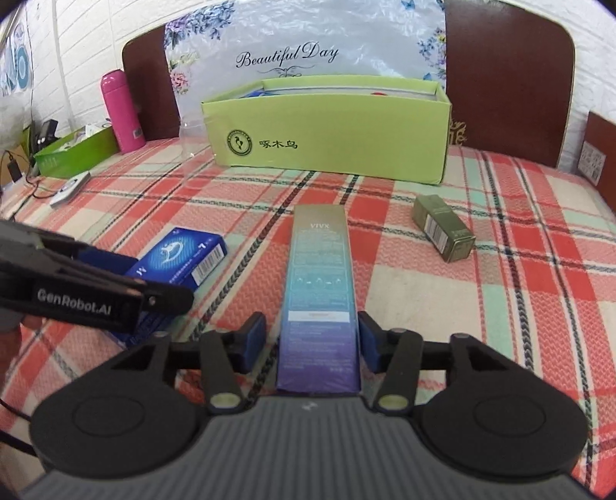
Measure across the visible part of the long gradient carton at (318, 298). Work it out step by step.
True size ≈ 3.5 cm
Edge pixels: (283, 298), (354, 299)
Size in the image = √((354 - 283)² + (299 - 298)²) = 71 px
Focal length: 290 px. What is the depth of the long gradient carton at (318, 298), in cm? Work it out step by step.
Distance = focal length · true size / size in the image = 290 · 3.5 / 71 = 14.3 cm
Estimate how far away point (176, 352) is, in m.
0.081
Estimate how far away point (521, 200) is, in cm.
23.8
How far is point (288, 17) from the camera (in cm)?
32.2
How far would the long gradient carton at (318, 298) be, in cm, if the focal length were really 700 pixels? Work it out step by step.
Distance = focal length · true size / size in the image = 700 · 3.5 / 71 = 34.5 cm
